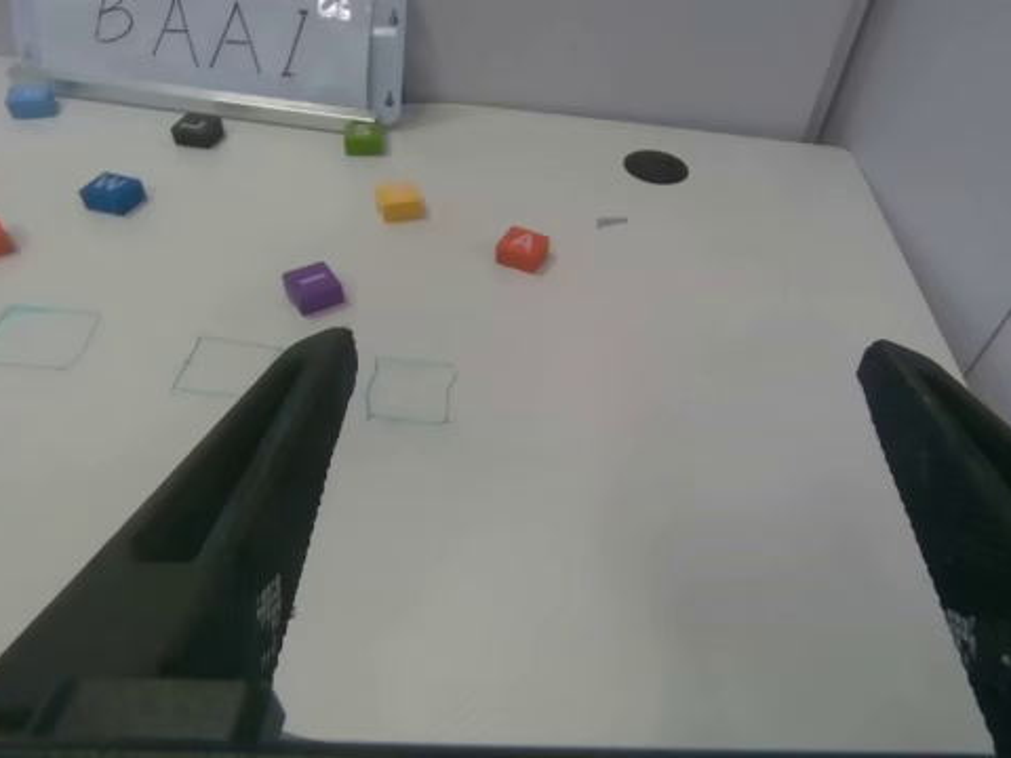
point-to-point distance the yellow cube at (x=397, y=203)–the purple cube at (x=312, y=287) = 4 in
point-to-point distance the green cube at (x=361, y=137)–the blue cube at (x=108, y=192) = 8 in
